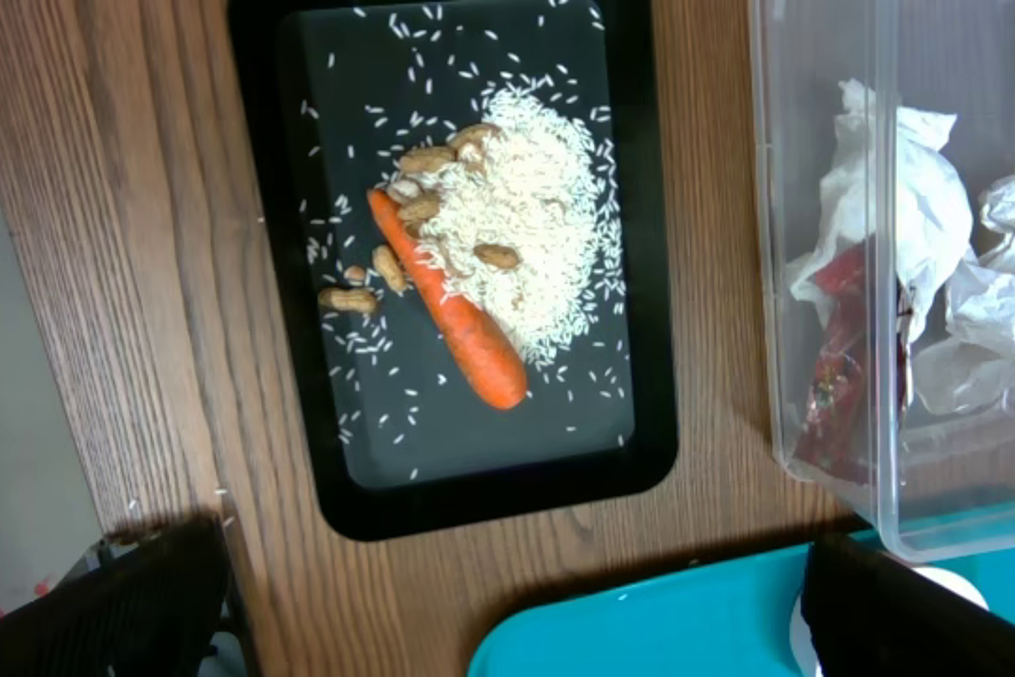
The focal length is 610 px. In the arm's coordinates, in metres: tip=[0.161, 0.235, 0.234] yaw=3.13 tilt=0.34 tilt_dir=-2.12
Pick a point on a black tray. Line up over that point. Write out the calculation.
Black tray: at (484, 463)
Where the gripper would land: (434, 331)
Offset right in the image ≈ 0.027 m
Offset up in the image ≈ -0.077 m
Image right, in the arm's axes = (cos(yaw), sin(yaw)) = (cos(3.13), sin(3.13)) = (-1.000, 0.012)
Image up, in the arm's axes = (-sin(yaw), cos(yaw)) = (-0.012, -1.000)
Move = offset right × image right + offset up × image up = 0.027 × (-1.000, 0.012) + (-0.077) × (-0.012, -1.000) = (-0.026, 0.077) m
Goal = tip + move = (0.161, 0.235) + (-0.026, 0.077) = (0.135, 0.312) m
Distance to move = √((-0.026)² + 0.077²) = 0.081 m
Lined up already (within 0.02 m)? 0.081 ≥ 0.02, so no
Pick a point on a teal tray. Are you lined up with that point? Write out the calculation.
Teal tray: at (696, 621)
Where the gripper would land: (434, 331)
Offset right in the image ≈ 0.165 m
Offset up in the image ≈ -0.192 m
Image right, in the arm's axes = (cos(yaw), sin(yaw)) = (cos(3.13), sin(3.13)) = (-1.000, 0.012)
Image up, in the arm's axes = (-sin(yaw), cos(yaw)) = (-0.012, -1.000)
Move = offset right × image right + offset up × image up = 0.165 × (-1.000, 0.012) + (-0.192) × (-0.012, -1.000) = (-0.163, 0.194) m
Goal = tip + move = (0.161, 0.235) + (-0.163, 0.194) = (-0.002, 0.429) m
Distance to move = √((-0.163)² + 0.194²) = 0.253 m
Lined up (within 0.02 m)? 0.253 ≥ 0.02, so no
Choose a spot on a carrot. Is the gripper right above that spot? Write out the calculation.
Carrot: at (487, 360)
Where the gripper would land: (434, 331)
Offset right in the image ≈ 0.025 m
Offset up in the image ≈ -0.013 m
Image right, in the arm's axes = (cos(yaw), sin(yaw)) = (cos(3.13), sin(3.13)) = (-1.000, 0.012)
Image up, in the arm's axes = (-sin(yaw), cos(yaw)) = (-0.012, -1.000)
Move = offset right × image right + offset up × image up = 0.025 × (-1.000, 0.012) + (-0.013) × (-0.012, -1.000) = (-0.025, 0.013) m
Goal = tip + move = (0.161, 0.235) + (-0.025, 0.013) = (0.136, 0.248) m
Distance to move = √((-0.025)² + 0.013²) = 0.028 m
Lined up (within 0.02 m)? 0.028 ≥ 0.02, so no
